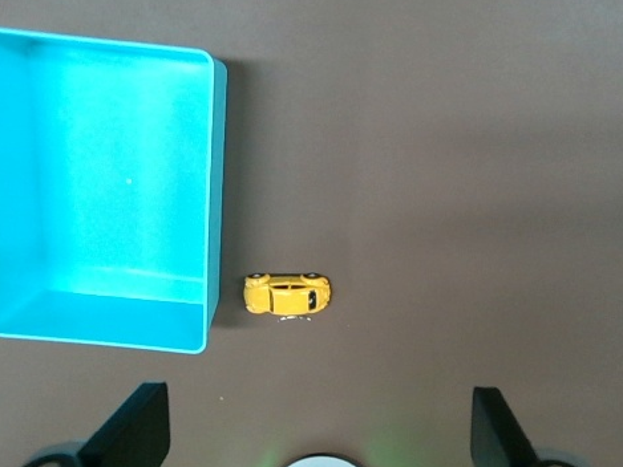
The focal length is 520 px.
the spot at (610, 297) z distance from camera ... 63.9 cm.
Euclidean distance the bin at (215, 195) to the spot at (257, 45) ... 17.3 cm.
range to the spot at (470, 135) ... 58.8 cm.
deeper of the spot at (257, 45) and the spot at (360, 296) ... The spot at (360, 296).
